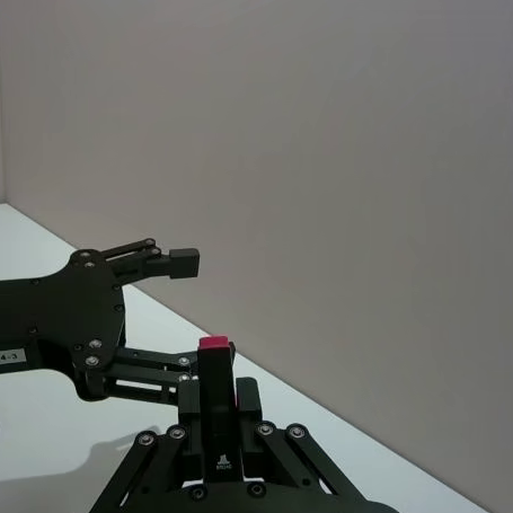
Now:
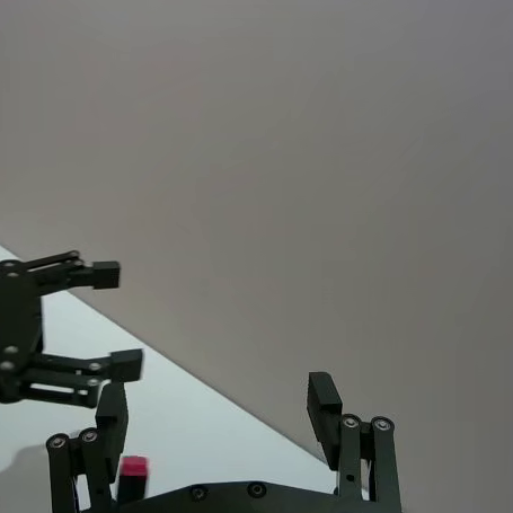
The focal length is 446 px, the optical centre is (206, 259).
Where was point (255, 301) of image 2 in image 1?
[334, 290]
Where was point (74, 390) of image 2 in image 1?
[163, 387]
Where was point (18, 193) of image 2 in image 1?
[78, 186]
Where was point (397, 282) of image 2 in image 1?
[507, 265]
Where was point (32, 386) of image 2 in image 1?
[117, 382]
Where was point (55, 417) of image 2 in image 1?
[129, 413]
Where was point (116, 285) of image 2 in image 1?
[195, 274]
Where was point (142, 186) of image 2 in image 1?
[207, 172]
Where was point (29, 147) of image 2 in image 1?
[88, 139]
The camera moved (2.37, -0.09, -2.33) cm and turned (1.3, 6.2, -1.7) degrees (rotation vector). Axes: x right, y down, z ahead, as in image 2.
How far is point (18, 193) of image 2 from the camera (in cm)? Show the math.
In image 1: (78, 186)
Lens distortion: small
With the camera's turn undone = (78, 186) rotated by (-1.3, -6.2, 1.7) degrees = (27, 189)
Disparity in x = 27 − 18 = 9 px, too small to triangulate
Depth by eye ≈ 65.4 cm
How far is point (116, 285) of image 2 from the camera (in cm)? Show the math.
In image 1: (195, 274)
Lens distortion: small
With the camera's turn undone = (195, 274) rotated by (-1.3, -6.2, 1.7) degrees = (146, 283)
Disparity in x = 146 − 116 = 30 px
Pixels from centre = 146 − 206 = -60 px
Depth = (focal length × move right − pixels from centre × move ahead) ÷ disparity = (446 × 2.37 − (-60) × (-2.33)) ÷ 30 = (1057.02 − 139.8) ÷ 30 = 917.22 ÷ 30 = 30.6 cm
